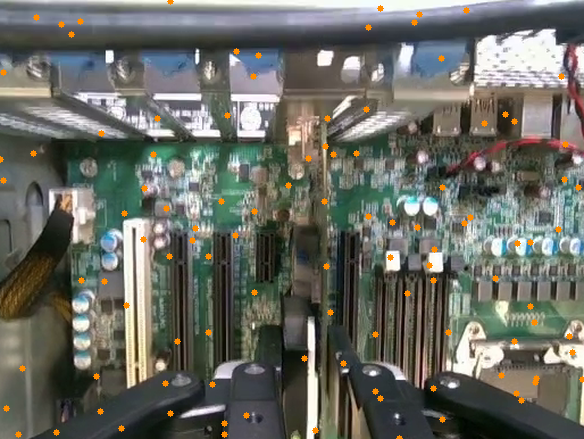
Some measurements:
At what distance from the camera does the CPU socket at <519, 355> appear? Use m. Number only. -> 0.236
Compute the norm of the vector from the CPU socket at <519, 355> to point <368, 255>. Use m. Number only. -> 0.096
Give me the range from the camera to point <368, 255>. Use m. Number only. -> 0.227
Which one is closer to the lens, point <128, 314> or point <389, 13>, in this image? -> point <389, 13>
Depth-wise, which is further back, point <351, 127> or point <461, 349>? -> point <461, 349>
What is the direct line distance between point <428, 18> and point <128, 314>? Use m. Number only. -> 0.181
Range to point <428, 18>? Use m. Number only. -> 0.070
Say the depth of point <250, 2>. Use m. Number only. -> 0.066
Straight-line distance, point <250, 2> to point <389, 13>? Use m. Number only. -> 0.021
